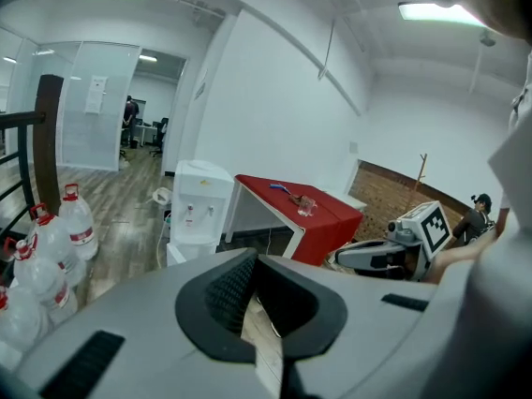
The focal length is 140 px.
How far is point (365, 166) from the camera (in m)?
2.19
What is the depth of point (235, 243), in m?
1.49
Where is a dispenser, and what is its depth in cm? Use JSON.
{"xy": [198, 208], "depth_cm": 71.2}
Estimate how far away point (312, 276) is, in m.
0.07
